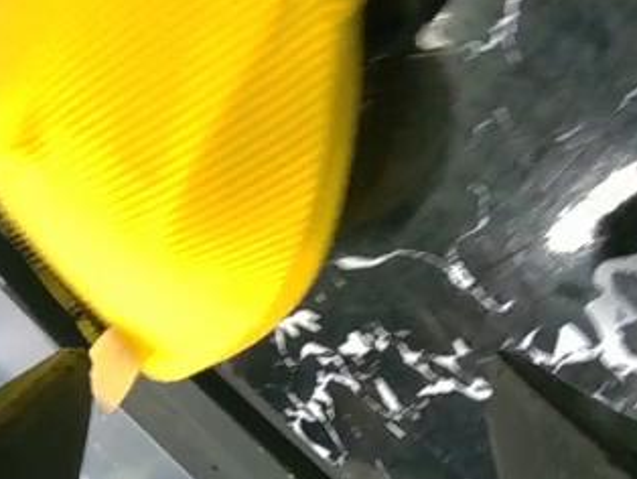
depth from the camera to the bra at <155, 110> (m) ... 0.15
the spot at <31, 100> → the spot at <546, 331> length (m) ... 0.12
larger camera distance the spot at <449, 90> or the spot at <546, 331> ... spot at <546, 331>
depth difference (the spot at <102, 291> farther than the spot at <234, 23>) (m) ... 0.05
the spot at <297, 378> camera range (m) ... 0.27
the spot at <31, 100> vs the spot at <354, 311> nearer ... spot at <31, 100>
